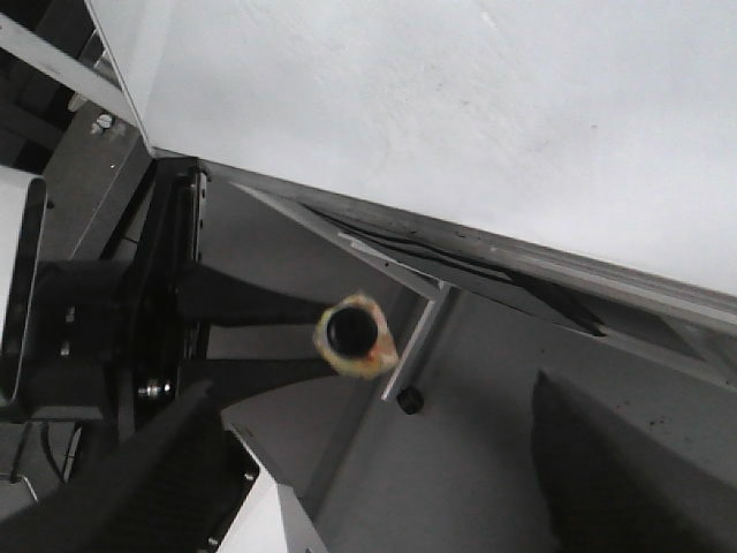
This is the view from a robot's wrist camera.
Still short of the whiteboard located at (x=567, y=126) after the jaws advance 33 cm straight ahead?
no
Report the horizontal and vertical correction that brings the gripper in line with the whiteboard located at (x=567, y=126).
8.8 cm right / 4.0 cm up
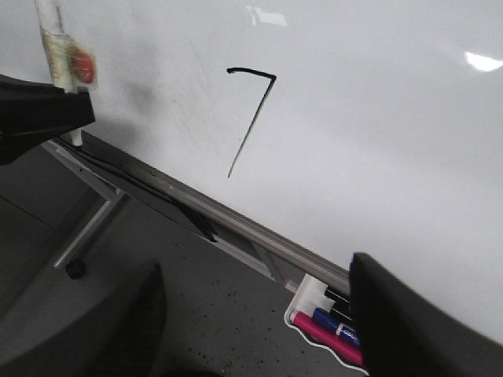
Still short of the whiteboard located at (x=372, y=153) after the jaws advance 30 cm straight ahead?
no
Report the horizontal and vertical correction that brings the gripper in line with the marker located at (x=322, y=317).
8.0 cm right / 22.8 cm down
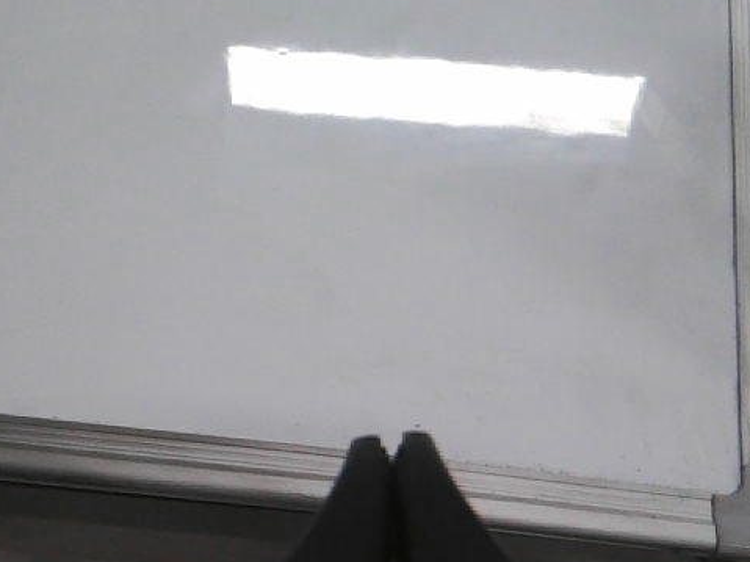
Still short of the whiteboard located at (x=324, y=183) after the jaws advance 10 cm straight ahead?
yes
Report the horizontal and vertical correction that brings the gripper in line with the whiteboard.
2.4 cm left / 0.3 cm up
